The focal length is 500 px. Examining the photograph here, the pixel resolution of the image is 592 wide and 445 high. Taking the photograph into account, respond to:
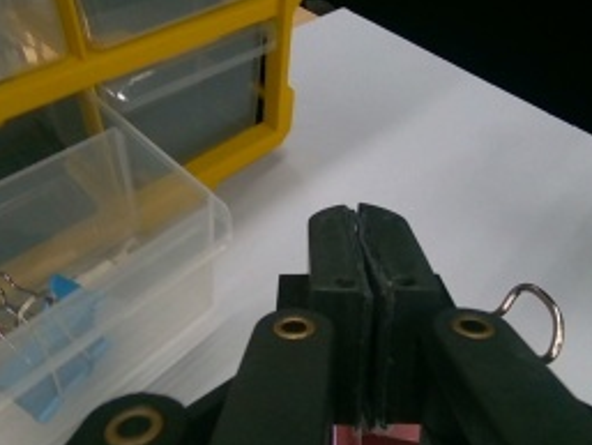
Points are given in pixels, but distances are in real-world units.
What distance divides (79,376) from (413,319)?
0.587 ft

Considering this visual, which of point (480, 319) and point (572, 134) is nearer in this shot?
point (480, 319)

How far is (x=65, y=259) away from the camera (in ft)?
0.85

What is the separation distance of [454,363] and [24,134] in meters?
0.23

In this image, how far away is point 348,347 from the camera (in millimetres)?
81

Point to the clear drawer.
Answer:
[28, 289]

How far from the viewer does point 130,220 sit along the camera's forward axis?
27.1 cm

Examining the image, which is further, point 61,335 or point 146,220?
point 146,220

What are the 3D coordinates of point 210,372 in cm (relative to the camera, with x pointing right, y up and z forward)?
(-4.4, -7.8, 26.0)

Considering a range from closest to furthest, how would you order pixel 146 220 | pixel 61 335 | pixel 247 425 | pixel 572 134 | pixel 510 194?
pixel 247 425 → pixel 61 335 → pixel 146 220 → pixel 510 194 → pixel 572 134

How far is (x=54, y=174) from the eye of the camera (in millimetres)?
215

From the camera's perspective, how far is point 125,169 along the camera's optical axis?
24.3 centimetres

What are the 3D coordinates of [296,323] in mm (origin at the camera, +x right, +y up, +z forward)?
(0, -15, 75)

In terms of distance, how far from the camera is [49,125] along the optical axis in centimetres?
24.4

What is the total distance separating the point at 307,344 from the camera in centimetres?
7.0

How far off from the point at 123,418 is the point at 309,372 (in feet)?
0.08

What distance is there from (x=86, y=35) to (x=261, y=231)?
0.506 ft

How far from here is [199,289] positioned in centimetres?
24.4
